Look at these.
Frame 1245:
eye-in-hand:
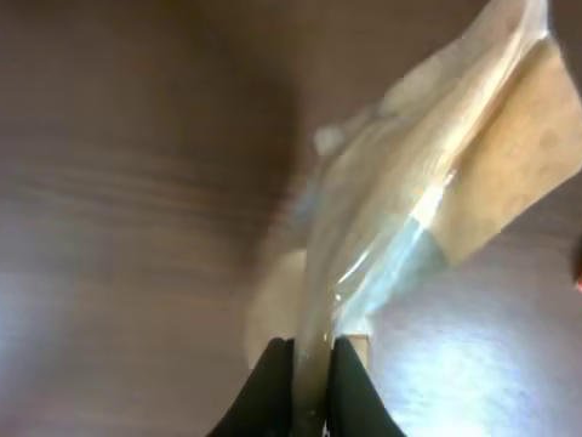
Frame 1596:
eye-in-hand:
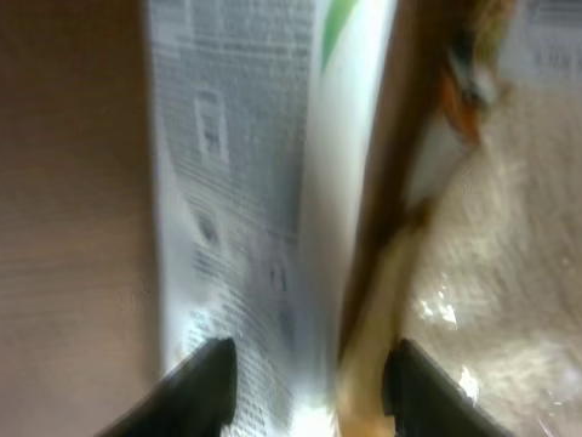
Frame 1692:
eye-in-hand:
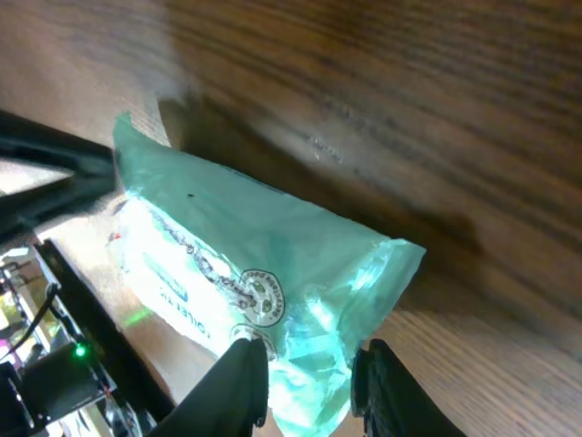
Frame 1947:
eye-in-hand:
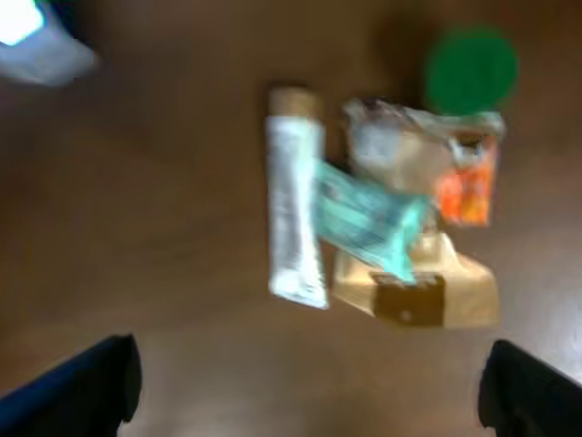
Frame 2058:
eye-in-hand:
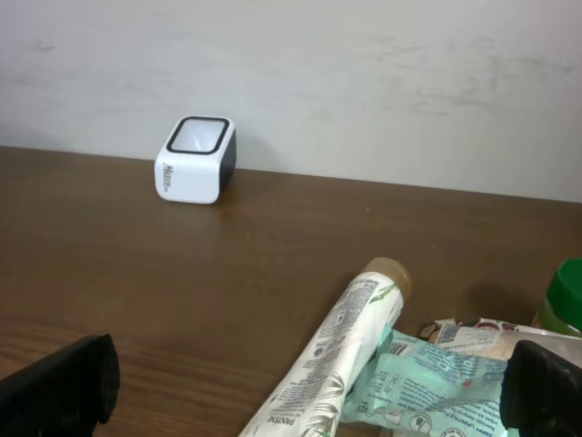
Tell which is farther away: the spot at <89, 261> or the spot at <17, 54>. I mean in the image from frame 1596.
The spot at <89, 261> is the farther one.
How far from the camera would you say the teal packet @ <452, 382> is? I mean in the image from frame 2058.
The depth is 0.216 m.
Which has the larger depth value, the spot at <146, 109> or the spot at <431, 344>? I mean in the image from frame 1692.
That would be the spot at <146, 109>.
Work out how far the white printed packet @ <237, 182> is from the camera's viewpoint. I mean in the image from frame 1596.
I'd estimate 0.122 m.
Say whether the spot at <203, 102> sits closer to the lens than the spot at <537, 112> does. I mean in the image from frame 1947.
No.
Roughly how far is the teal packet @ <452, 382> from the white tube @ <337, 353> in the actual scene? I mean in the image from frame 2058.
That's roughly 0.072 m.
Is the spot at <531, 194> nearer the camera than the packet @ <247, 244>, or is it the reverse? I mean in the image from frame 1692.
I'd say the spot at <531, 194>.
